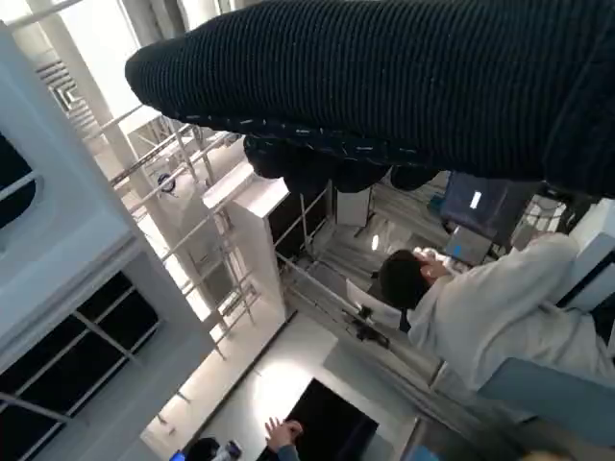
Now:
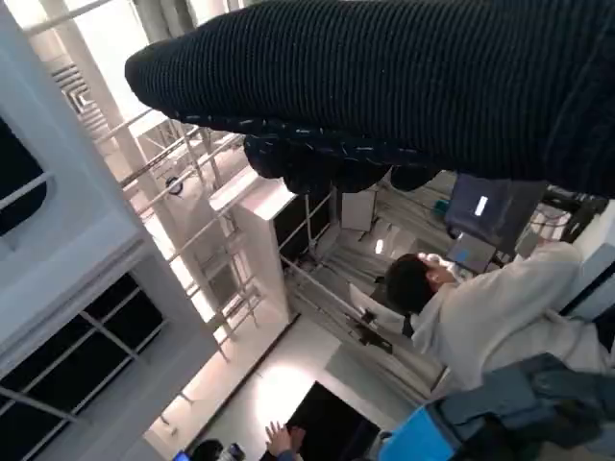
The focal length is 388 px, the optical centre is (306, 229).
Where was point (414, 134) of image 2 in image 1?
on the gripper
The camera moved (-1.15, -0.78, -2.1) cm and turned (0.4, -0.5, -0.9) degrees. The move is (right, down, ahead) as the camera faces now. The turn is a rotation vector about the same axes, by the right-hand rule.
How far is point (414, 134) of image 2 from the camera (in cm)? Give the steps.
In image 1: it moves with the camera, so can't triangulate
Depth ~ 6.5 cm
